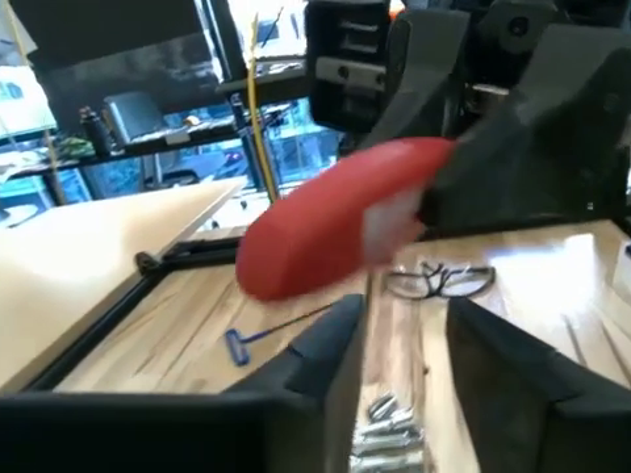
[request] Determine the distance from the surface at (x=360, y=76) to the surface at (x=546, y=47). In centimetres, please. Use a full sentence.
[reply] Between the surface at (x=360, y=76) and the surface at (x=546, y=47), the distance is 8.4 cm.
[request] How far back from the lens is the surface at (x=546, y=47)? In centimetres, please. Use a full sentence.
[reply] From the lens, the surface at (x=546, y=47) is about 12.0 cm away.
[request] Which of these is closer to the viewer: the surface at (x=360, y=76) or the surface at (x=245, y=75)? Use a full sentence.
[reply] Between the surface at (x=360, y=76) and the surface at (x=245, y=75), the one closer to the camera is the surface at (x=360, y=76).
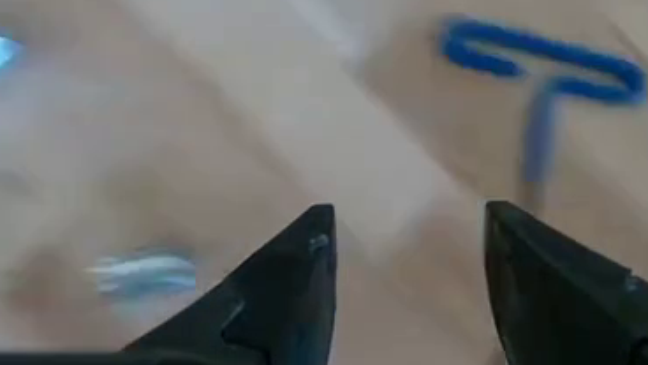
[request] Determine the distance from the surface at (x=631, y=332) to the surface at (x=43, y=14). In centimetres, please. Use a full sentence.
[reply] Between the surface at (x=631, y=332) and the surface at (x=43, y=14), the distance is 19.5 cm.
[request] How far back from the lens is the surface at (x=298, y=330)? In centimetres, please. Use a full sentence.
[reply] From the lens, the surface at (x=298, y=330) is about 6.9 cm away.
